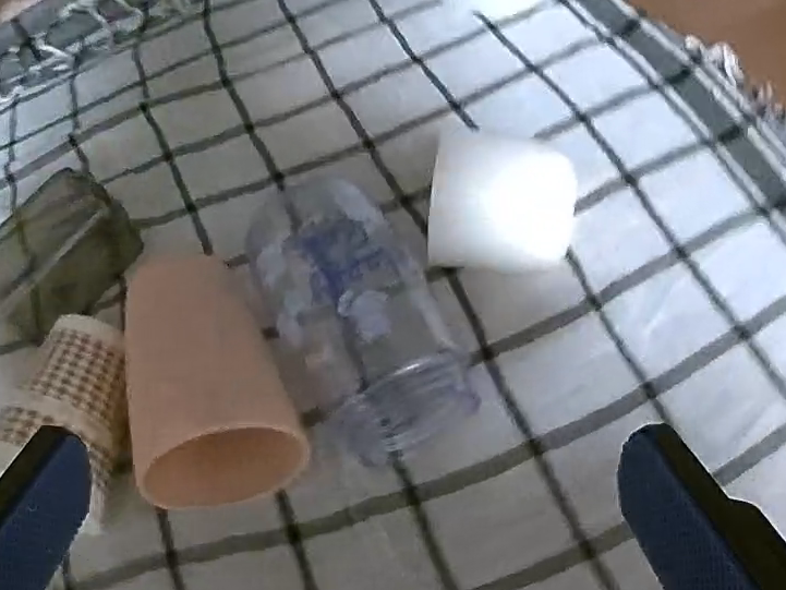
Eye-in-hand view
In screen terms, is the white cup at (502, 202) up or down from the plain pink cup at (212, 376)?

up

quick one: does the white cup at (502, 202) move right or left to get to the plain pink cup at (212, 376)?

left

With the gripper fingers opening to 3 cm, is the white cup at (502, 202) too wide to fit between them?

yes

